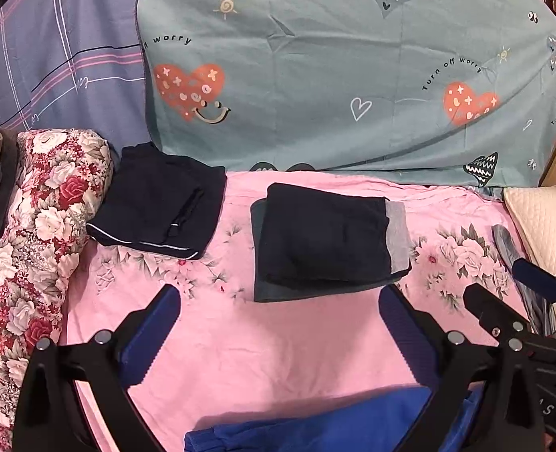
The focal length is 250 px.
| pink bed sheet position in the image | (279, 342) |
